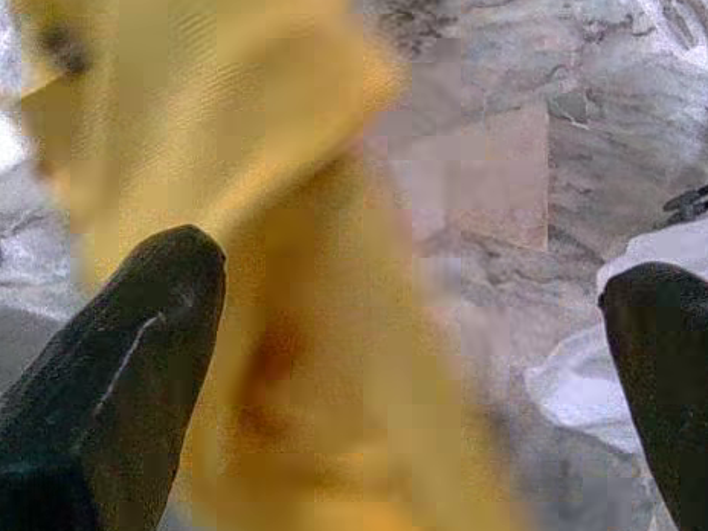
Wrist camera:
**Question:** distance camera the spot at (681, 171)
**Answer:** 127.7 cm.

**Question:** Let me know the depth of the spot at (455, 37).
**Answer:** 119.0 cm.

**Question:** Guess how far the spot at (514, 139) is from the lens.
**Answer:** 115.3 cm.

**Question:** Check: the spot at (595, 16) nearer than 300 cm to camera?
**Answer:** Yes.

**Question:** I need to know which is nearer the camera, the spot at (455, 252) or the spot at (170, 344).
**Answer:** The spot at (170, 344).

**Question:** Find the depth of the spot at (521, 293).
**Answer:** 103.6 cm.

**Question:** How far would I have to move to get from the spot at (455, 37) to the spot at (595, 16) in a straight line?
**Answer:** 39.4 cm.

